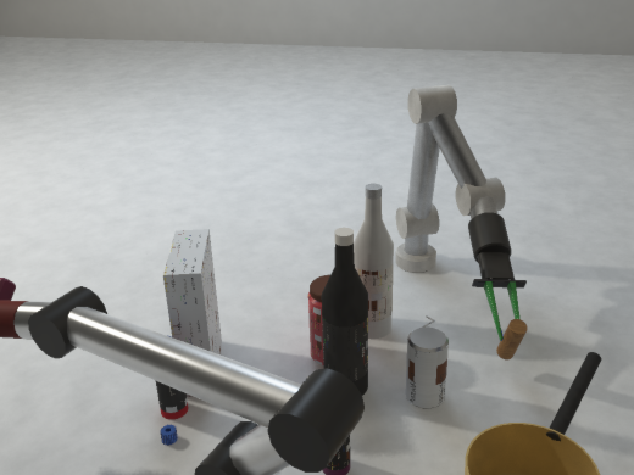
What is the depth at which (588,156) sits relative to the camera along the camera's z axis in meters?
2.096

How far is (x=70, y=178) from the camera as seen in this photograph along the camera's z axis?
6.757ft

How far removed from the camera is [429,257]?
149.8 cm

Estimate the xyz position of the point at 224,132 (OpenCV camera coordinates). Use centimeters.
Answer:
(-32.9, -37.7, 240.4)

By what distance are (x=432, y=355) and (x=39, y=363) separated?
0.722m

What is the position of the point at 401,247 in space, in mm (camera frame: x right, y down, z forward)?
(194, 23, 1539)

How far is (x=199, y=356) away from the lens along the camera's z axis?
0.770 metres

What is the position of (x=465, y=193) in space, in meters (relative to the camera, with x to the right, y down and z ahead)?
(0.294, -0.088, 1.333)

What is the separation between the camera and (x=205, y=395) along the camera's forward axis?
74.6cm

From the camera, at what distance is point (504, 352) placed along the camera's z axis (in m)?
1.158

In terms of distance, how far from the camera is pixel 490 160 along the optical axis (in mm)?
2093

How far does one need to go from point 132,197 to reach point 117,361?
3.756 ft

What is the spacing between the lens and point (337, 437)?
65.5 cm

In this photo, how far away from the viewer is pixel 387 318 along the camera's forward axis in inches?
50.67
